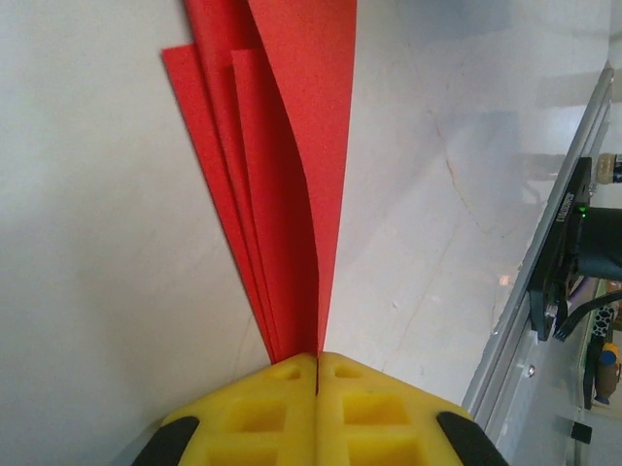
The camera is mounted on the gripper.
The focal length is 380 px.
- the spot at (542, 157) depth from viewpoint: 26.5 cm
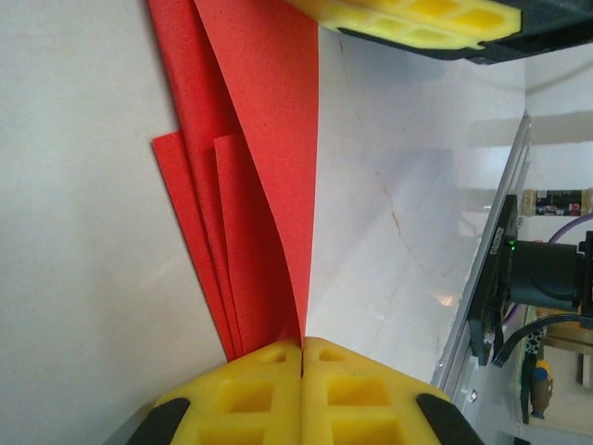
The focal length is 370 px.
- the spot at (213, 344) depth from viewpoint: 8.1 cm
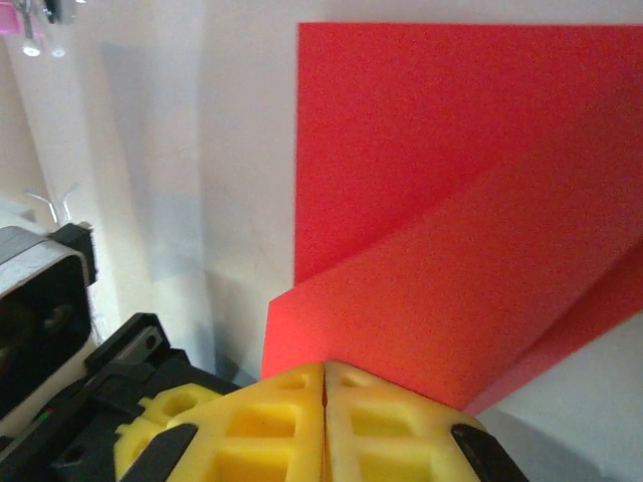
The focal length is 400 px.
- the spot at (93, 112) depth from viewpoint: 26.1 cm
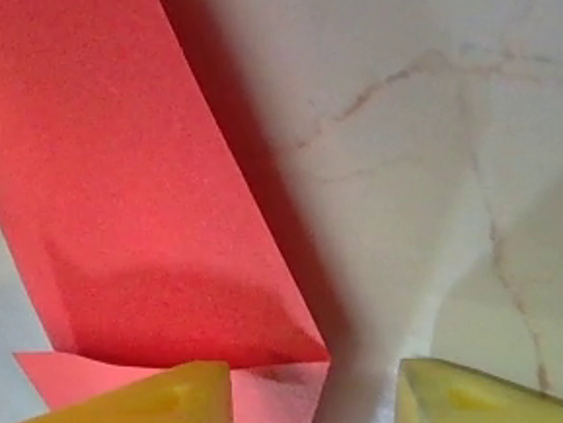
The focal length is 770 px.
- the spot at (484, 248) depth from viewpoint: 7.7 cm
